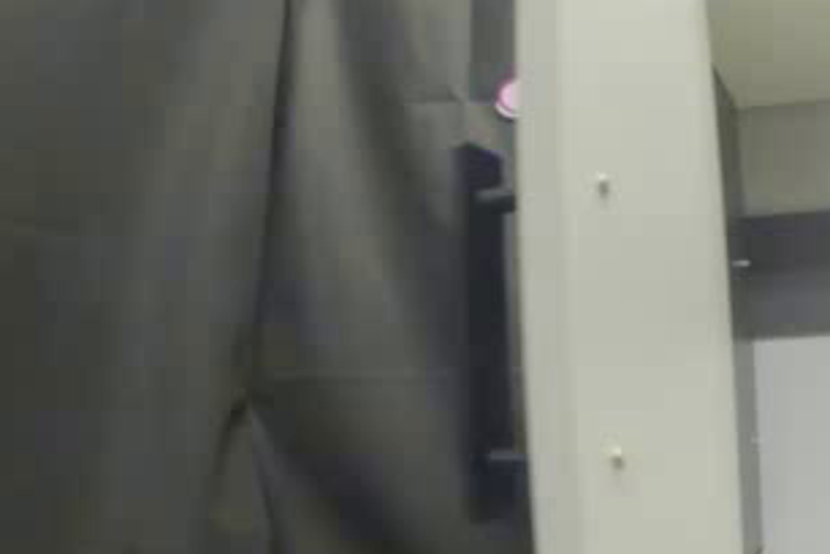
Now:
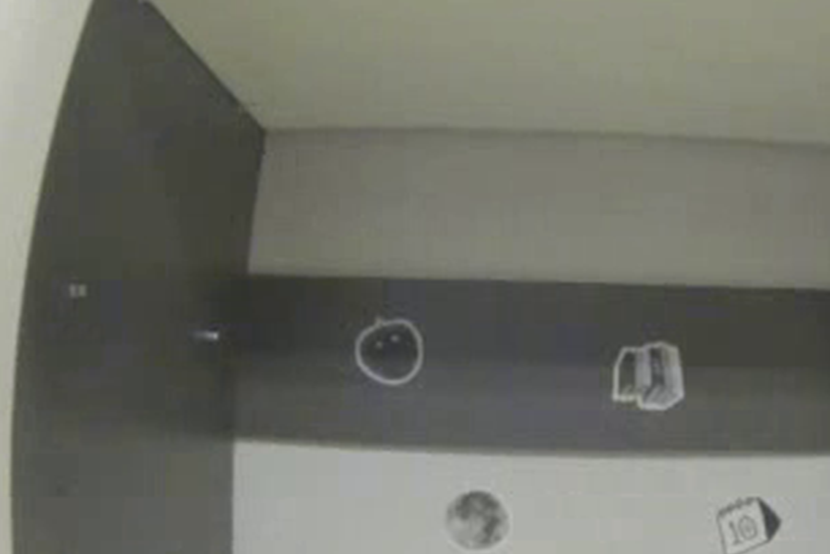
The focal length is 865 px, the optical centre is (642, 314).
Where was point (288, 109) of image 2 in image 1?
[759, 93]
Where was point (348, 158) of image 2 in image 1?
[807, 123]
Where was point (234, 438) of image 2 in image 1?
[757, 338]
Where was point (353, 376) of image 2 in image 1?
out of view
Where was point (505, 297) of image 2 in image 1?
out of view
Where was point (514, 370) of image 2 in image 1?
out of view
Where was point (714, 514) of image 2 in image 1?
out of view
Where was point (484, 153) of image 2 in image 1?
out of view
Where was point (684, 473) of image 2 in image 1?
out of view
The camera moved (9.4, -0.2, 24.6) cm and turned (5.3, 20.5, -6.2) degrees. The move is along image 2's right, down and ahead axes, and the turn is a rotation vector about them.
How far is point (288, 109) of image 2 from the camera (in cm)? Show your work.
Same point in image 1: (759, 93)
Lens distortion: too large to triangulate
Depth by eye ≈ 52.9 cm
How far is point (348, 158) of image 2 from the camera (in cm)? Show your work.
Same point in image 1: (807, 123)
Lens distortion: too large to triangulate
Depth by eye ≈ 56.8 cm
